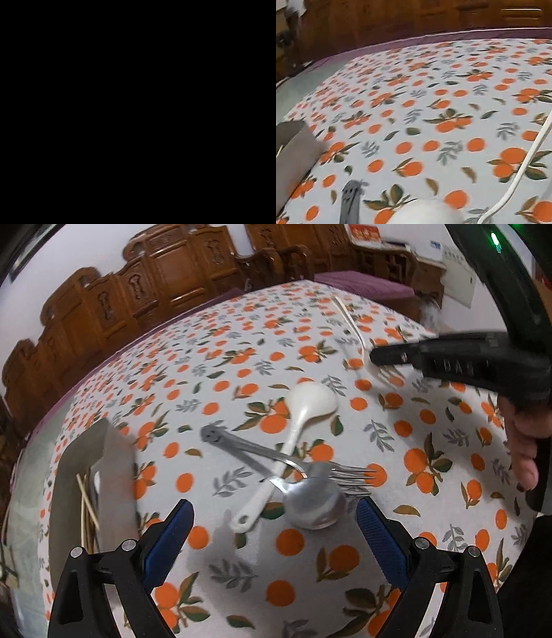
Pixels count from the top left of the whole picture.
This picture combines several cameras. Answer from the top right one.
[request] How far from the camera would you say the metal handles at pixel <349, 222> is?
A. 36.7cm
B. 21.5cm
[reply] B
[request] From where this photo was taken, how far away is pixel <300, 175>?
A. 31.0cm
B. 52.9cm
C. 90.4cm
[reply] A
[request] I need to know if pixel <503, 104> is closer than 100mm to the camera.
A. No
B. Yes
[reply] A
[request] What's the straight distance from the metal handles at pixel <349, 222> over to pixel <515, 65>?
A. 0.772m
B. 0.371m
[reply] B
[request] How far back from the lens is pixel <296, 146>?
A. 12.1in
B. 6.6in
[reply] A
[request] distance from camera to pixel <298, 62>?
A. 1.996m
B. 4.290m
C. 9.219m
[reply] A
